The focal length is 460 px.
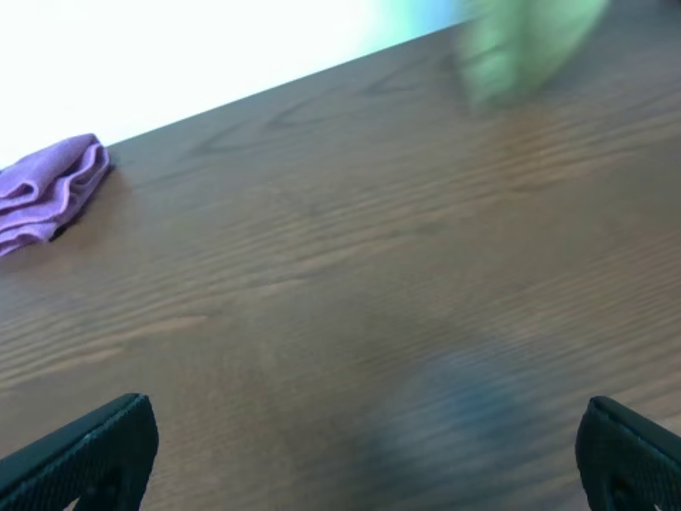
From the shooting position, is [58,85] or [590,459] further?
[58,85]

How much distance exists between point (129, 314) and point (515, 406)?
275mm

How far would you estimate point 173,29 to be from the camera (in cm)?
52.3

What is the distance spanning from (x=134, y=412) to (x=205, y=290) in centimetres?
26.3

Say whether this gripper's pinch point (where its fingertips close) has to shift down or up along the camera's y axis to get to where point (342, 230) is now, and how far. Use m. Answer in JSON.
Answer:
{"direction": "up", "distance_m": 0.053}

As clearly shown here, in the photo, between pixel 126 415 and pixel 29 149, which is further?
pixel 29 149

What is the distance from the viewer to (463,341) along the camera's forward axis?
26.0cm

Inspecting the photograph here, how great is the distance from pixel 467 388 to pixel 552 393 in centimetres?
4.2

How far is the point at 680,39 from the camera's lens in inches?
17.19

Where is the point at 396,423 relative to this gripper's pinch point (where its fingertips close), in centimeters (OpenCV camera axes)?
(2.6, 5.3, 14.2)

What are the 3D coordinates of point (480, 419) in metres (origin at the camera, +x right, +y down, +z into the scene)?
(0.070, 0.082, 0.226)

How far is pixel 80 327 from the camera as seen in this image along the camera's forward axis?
0.352 meters

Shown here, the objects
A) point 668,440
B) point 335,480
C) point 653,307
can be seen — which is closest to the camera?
point 668,440

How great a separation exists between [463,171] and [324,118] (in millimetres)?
188

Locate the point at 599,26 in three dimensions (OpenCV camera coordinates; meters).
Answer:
(0.290, -0.257, 0.498)

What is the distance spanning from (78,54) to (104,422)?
556 mm

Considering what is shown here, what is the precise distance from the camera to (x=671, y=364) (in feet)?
0.723

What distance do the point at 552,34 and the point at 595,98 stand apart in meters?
0.159

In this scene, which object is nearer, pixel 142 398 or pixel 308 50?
pixel 142 398

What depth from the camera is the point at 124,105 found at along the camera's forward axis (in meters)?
0.559

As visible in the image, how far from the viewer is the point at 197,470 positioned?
247 millimetres

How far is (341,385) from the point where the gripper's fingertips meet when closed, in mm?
170

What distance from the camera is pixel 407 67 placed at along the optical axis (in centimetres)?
53.8

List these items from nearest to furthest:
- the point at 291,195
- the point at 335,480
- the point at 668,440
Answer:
the point at 668,440 → the point at 335,480 → the point at 291,195

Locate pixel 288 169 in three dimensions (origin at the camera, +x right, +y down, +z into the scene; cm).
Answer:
(-4.8, -8.1, 43.7)

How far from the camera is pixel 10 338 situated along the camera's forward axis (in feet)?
1.190

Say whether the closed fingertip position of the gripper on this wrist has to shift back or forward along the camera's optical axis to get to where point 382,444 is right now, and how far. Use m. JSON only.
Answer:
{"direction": "forward", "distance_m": 0.136}
